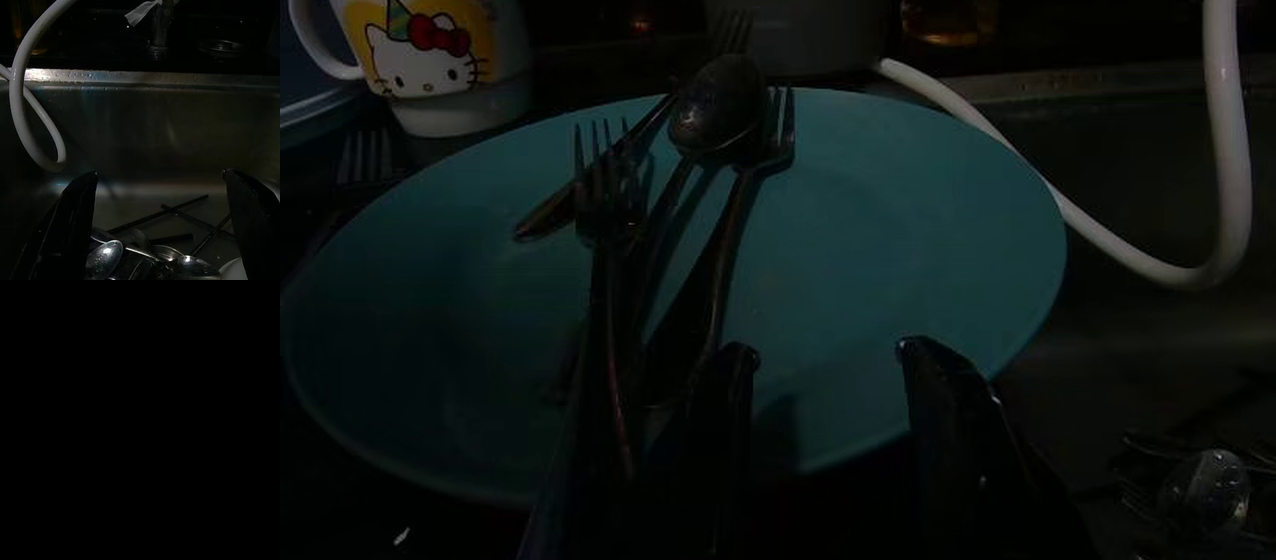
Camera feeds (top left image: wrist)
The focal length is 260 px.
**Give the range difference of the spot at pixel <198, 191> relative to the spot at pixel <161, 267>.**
11 cm.

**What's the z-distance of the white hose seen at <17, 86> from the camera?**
22 cm.

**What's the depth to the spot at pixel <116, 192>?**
46 cm.

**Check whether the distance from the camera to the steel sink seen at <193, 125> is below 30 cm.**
No.

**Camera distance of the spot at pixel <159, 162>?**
45 cm.

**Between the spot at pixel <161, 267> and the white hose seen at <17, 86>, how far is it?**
29 cm.

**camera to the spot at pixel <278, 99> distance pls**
40 cm.

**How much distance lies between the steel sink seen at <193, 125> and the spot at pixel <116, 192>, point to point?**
18 cm.

